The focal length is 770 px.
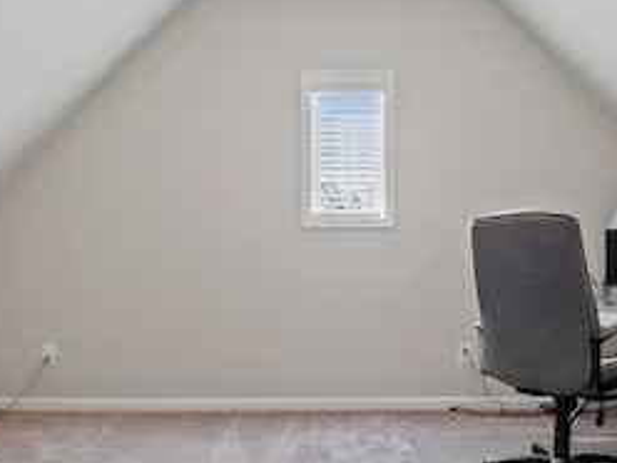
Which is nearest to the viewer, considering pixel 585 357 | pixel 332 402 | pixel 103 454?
pixel 585 357

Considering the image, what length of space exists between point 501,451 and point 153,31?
3124mm

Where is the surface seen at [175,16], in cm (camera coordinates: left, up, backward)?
(79, 130, -482)

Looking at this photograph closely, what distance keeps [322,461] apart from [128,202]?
2079 millimetres

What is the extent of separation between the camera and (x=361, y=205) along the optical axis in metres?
4.79

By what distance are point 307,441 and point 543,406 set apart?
1.54 meters

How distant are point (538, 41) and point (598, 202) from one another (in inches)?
41.7

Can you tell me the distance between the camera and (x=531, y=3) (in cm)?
433

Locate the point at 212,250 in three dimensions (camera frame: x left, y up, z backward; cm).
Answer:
(57, -12, -477)

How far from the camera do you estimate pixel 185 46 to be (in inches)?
190

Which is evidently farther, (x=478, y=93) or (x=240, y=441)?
(x=478, y=93)

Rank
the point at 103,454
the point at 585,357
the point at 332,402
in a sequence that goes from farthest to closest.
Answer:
the point at 332,402, the point at 103,454, the point at 585,357

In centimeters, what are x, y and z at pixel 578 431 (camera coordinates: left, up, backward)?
(-151, -112, -415)

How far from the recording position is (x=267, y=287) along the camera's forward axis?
187 inches

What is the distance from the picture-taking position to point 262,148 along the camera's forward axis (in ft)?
15.7

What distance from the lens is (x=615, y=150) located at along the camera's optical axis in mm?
4695

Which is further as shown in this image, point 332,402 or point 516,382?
point 332,402

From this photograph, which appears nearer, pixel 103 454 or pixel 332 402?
pixel 103 454

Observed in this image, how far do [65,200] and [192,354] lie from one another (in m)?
1.21

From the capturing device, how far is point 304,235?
15.6ft

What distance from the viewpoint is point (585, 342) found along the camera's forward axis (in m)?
2.84

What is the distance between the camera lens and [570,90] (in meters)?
4.73

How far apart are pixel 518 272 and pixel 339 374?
200cm
